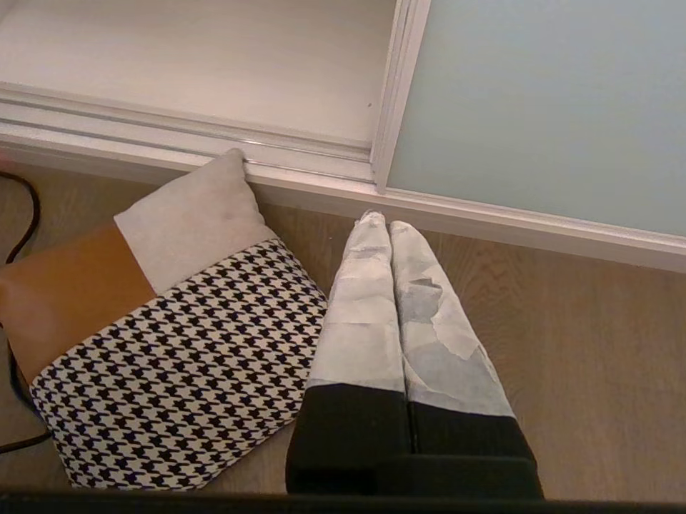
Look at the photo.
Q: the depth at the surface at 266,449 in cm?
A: approximately 66.8 centimetres
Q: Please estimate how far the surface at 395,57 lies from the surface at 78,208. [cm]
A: approximately 61.7 centimetres
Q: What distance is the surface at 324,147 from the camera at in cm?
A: approximately 82.1 centimetres
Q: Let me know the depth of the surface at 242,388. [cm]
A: approximately 59.5 centimetres
